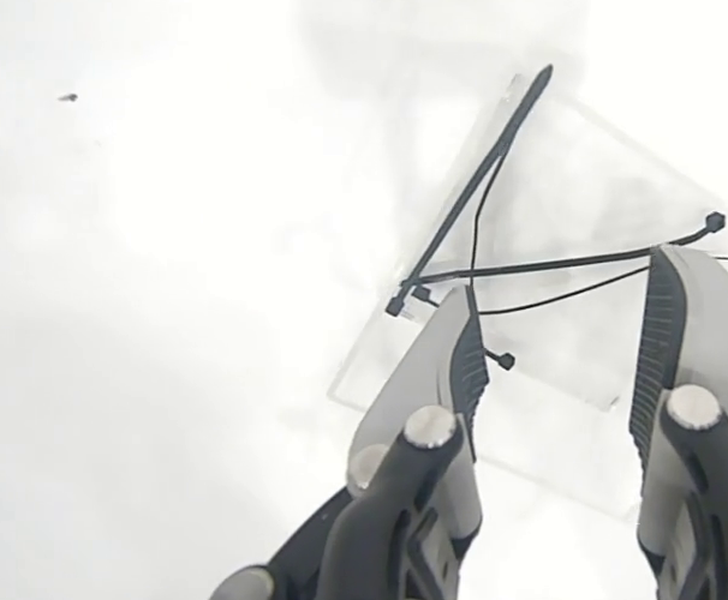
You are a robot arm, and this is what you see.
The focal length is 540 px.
Depth check: which is nearer the camera, the spot at x=454, y=211 or the spot at x=415, y=501?
Answer: The spot at x=415, y=501.
Seen from the camera, which is farther off, the spot at x=518, y=586 or the spot at x=622, y=124?
Answer: The spot at x=518, y=586.
So how far away from us is the spot at x=359, y=222 in this picture?
Answer: 0.164 m.
What's the distance between the spot at x=622, y=124 and the spot at x=518, y=586?
Answer: 0.205 m.
Estimate depth: the spot at x=476, y=366.
Answer: 0.112 m.
